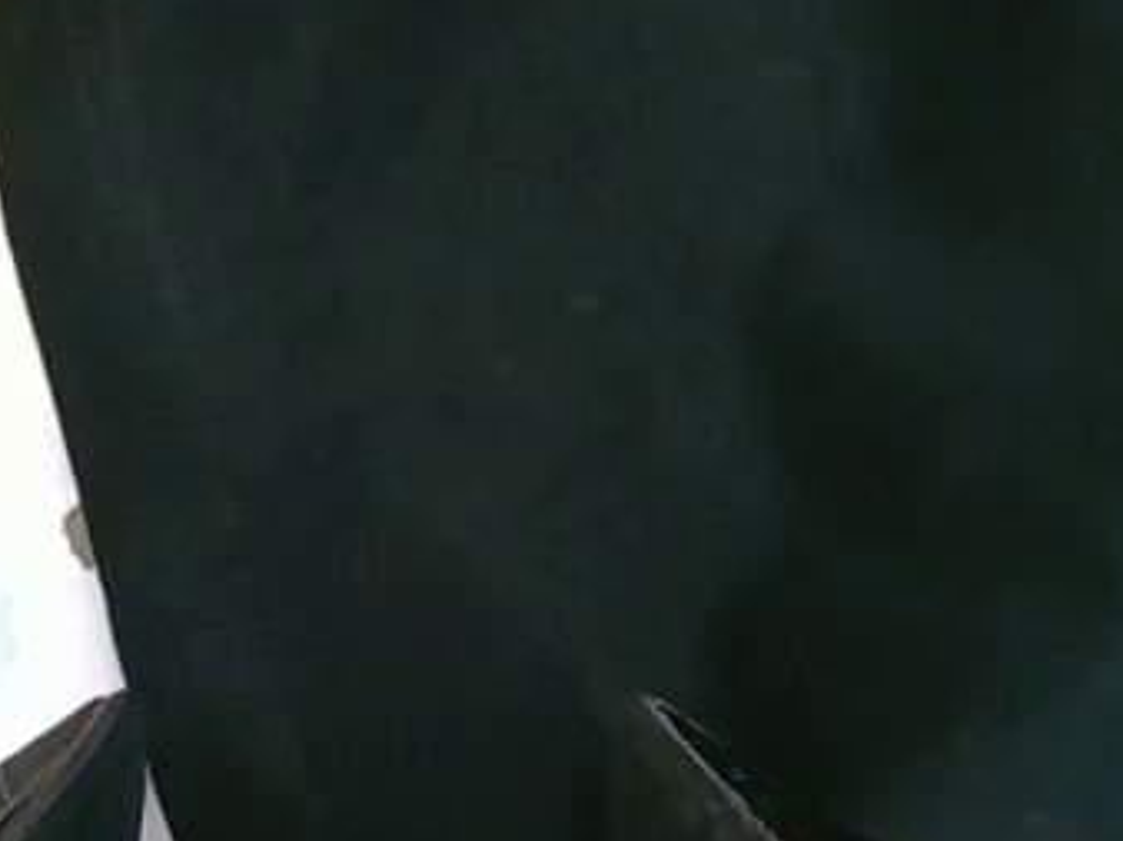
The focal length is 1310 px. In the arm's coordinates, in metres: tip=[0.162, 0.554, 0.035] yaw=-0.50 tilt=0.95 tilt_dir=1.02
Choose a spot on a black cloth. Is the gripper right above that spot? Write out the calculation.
Black cloth: pixel (762, 240)
Spot straight below the gripper: (368, 728)
Error right in the image ≈ 0.049 m
Error up in the image ≈ 0.060 m
Image right, in the arm's axes = (cos(yaw), sin(yaw)) = (cos(-0.50), sin(-0.50)) = (0.878, -0.479)
Image up, in the arm's axes = (-sin(yaw), cos(yaw)) = (0.479, 0.878)
Move = error right · image right + error up · image up = 0.049 · (0.878, -0.479) + 0.060 · (0.479, 0.878) = (0.072, 0.029) m
Target = tip + move = (0.162, 0.554) + (0.072, 0.029) = (0.234, 0.583) m
Distance to move = √(0.072² + 0.029²) = 0.078 m
Lined up (within 0.02 m)? 0.078 ≥ 0.02, so no
